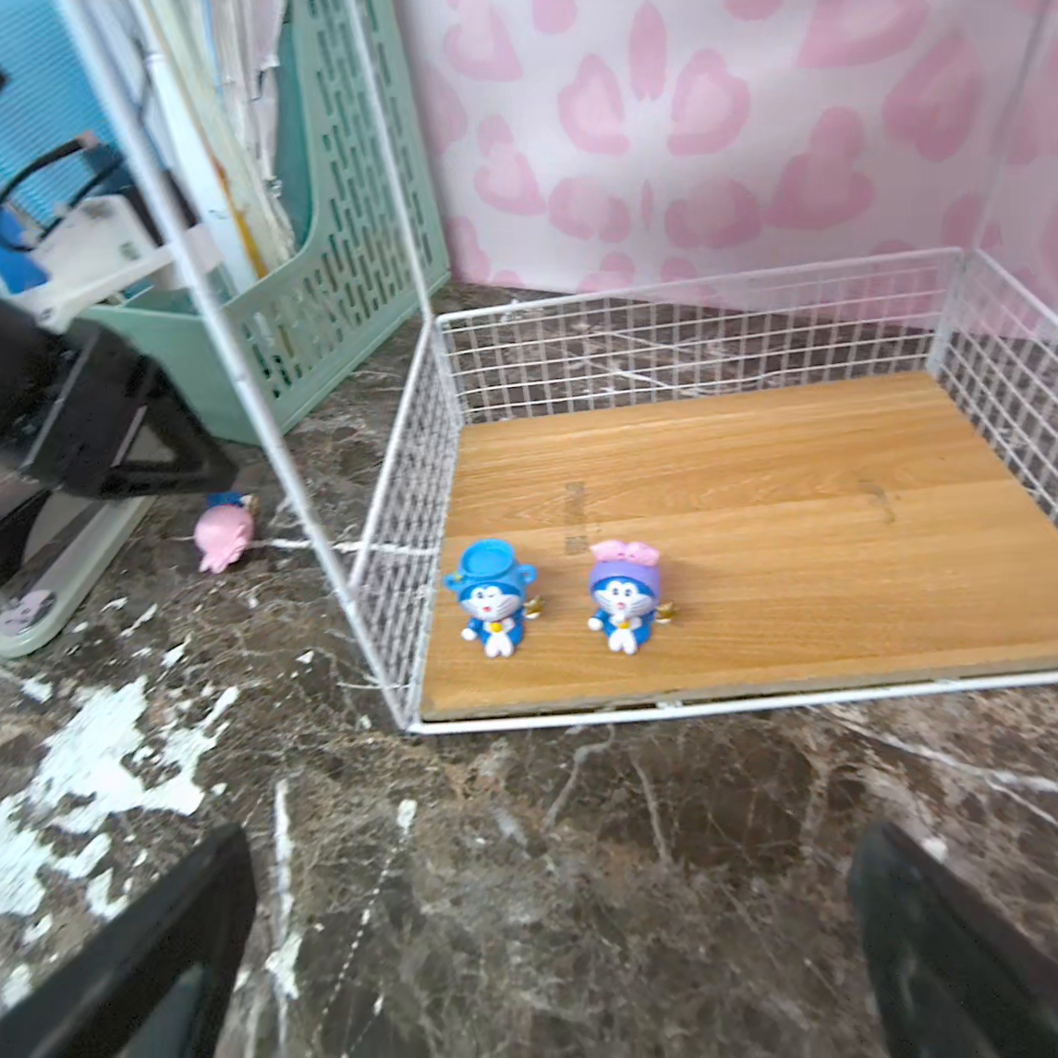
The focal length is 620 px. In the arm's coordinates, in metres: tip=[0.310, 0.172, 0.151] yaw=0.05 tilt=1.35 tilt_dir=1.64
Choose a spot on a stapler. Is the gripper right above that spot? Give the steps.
Stapler: at (54, 582)
Going straight down, the gripper lands: below the image
Offset right in the image ≈ -0.286 m
Offset up in the image ≈ 0.193 m
Image right, in the arm's axes = (cos(yaw), sin(yaw)) = (cos(0.05), sin(0.05)) = (0.999, 0.050)
Image up, in the arm's axes = (-sin(yaw), cos(yaw)) = (-0.050, 0.999)
Move = offset right · image right + offset up · image up = -0.286 · (0.999, 0.050) + 0.193 · (-0.050, 0.999) = (-0.295, 0.179) m
New position = tip + move = (0.310, 0.172) + (-0.295, 0.179) = (0.015, 0.351) m
Length of the move = √((-0.295)² + 0.179²) = 0.345 m
Lined up (within 0.02 m)? 0.345 ≥ 0.02, so no
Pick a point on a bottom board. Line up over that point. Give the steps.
Bottom board: at (772, 527)
Going straight down, the gripper lands: below the image
Offset right in the image ≈ 0.096 m
Offset up in the image ≈ 0.188 m
Image right, in the arm's axes = (cos(yaw), sin(yaw)) = (cos(0.05), sin(0.05)) = (0.999, 0.050)
Image up, in the arm's axes = (-sin(yaw), cos(yaw)) = (-0.050, 0.999)
Move = offset right · image right + offset up · image up = 0.096 · (0.999, 0.050) + 0.188 · (-0.050, 0.999) = (0.087, 0.193) m
New position = tip + move = (0.310, 0.172) + (0.087, 0.193) = (0.397, 0.365) m
Length of the move = √(0.087² + 0.193²) = 0.212 m
Lined up already (within 0.02 m)? 0.212 ≥ 0.02, so no
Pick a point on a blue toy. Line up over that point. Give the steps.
Blue toy: at (489, 598)
Going straight down, the gripper lands: below the image
Offset right in the image ≈ -0.036 m
Offset up in the image ≈ 0.128 m
Image right, in the arm's axes = (cos(yaw), sin(yaw)) = (cos(0.05), sin(0.05)) = (0.999, 0.050)
Image up, in the arm's axes = (-sin(yaw), cos(yaw)) = (-0.050, 0.999)
Move = offset right · image right + offset up · image up = -0.036 · (0.999, 0.050) + 0.128 · (-0.050, 0.999) = (-0.042, 0.126) m
New position = tip + move = (0.310, 0.172) + (-0.042, 0.126) = (0.268, 0.298) m
Length of the move = √((-0.042)² + 0.126²) = 0.133 m
Lined up already (within 0.02 m)? 0.133 ≥ 0.02, so no
